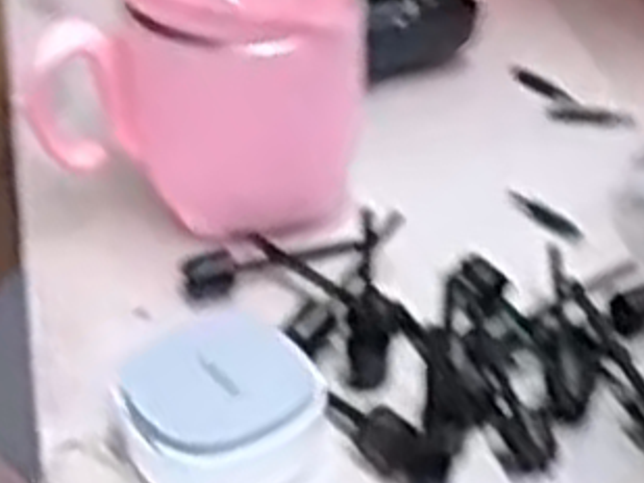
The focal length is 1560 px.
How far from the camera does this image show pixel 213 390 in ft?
1.47

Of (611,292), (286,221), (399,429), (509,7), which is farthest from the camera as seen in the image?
(509,7)

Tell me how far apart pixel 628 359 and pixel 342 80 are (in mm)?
129

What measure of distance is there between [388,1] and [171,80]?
154mm

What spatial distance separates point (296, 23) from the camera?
1.598 ft

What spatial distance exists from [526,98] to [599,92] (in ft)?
0.09

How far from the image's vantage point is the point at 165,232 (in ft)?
1.70

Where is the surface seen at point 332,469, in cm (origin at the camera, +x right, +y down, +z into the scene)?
(0.3, 6.6, 45.3)

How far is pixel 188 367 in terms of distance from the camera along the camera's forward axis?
1.475ft

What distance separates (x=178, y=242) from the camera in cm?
51.7

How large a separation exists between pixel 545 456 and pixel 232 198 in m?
0.16

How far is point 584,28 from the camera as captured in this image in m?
0.63

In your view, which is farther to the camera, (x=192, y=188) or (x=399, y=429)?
(x=192, y=188)

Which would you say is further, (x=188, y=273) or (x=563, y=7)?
(x=563, y=7)

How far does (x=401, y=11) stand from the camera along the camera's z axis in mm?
642

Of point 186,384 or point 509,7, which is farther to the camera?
point 509,7

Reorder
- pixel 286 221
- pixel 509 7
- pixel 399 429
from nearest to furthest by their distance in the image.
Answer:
1. pixel 399 429
2. pixel 286 221
3. pixel 509 7

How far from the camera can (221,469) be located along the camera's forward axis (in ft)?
1.42

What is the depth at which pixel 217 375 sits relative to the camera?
450 mm

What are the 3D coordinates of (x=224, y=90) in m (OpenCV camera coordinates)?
(-0.032, -0.050, 0.511)

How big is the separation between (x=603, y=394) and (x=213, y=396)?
0.388 ft

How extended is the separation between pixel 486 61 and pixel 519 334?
6.80 inches

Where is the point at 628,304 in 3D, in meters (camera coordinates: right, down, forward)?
(0.097, 0.020, 0.493)
